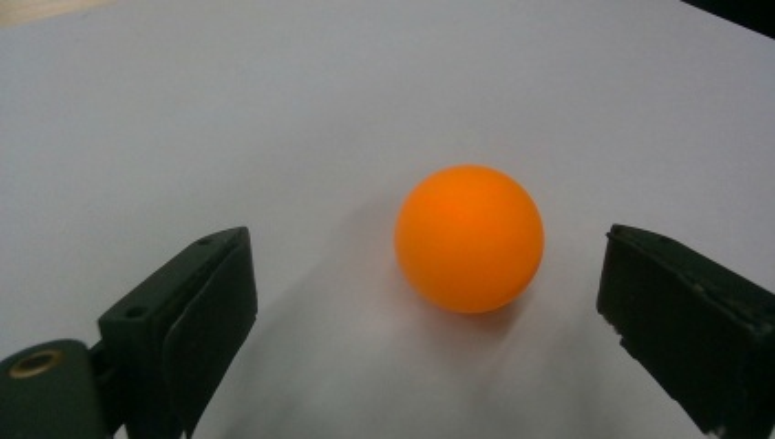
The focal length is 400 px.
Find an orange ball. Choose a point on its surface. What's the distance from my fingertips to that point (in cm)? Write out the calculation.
Where the fingertips would meet: pixel (421, 245), depth ≈ 11.4 cm
Orange ball: pixel (468, 229), depth ≈ 9.3 cm
Forward = object depth − fingertip depth = 9.3 − 11.4 = -2.1 cm
Right of the fingertips ≈ 0.9 cm
Down from the fingertips ≈ -0.5 cm
Total distance = √(forward² + right² + down²) = √((-2.1)² + 0.9² + (-0.5)²) = 2.3 cm
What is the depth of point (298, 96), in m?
0.17
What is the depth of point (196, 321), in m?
0.07
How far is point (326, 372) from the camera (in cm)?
10.5
